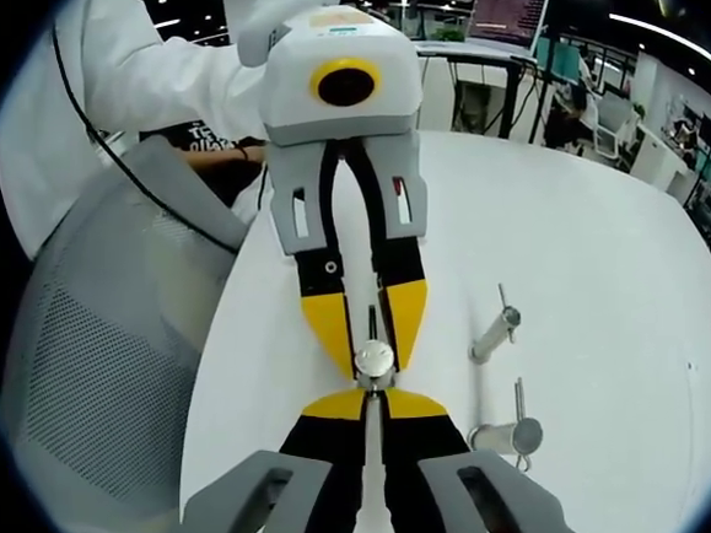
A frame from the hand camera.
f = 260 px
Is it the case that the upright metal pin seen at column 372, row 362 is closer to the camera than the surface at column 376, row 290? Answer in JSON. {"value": true}
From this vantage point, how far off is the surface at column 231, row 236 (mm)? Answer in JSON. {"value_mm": 272}
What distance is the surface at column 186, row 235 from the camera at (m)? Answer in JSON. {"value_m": 0.229}
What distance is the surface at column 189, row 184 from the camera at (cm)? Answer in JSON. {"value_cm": 22.6}
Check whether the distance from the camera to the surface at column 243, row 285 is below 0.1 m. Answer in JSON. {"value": false}
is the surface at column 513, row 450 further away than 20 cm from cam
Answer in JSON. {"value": false}
